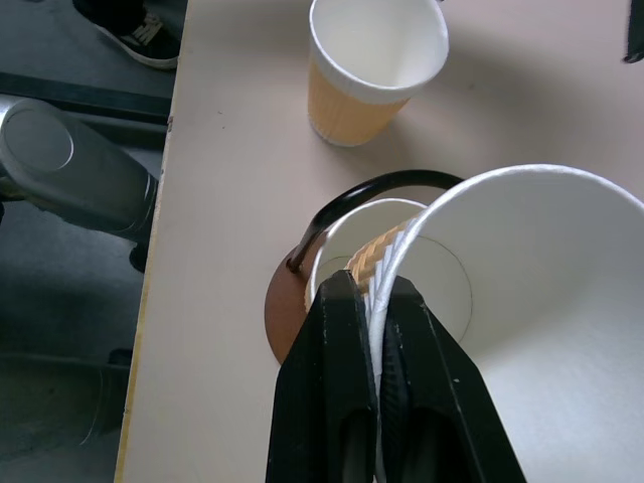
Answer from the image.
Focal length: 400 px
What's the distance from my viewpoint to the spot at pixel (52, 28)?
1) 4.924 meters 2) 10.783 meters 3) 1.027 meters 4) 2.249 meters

3

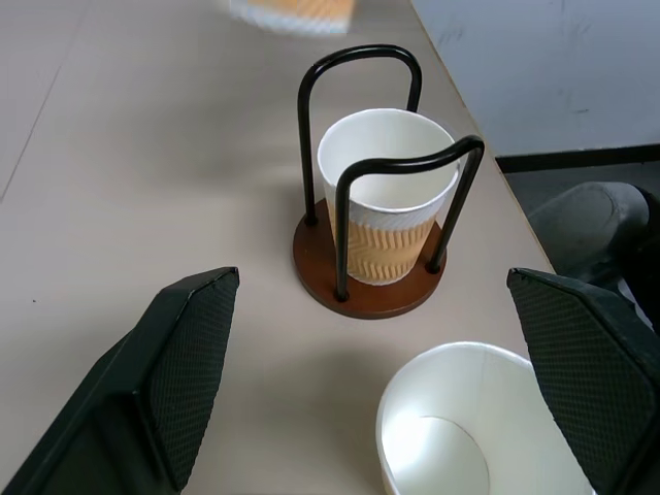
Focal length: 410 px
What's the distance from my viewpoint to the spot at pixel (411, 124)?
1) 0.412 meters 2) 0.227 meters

2

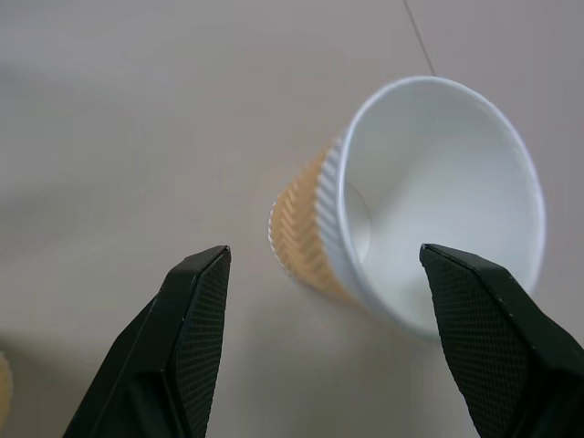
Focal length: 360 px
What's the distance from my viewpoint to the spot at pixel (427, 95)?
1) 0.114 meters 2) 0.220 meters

1

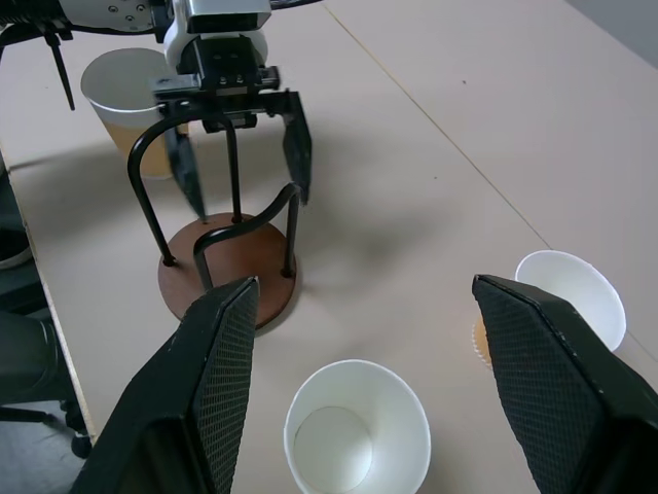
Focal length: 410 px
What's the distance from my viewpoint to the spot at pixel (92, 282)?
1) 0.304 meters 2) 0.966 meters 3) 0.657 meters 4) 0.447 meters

1

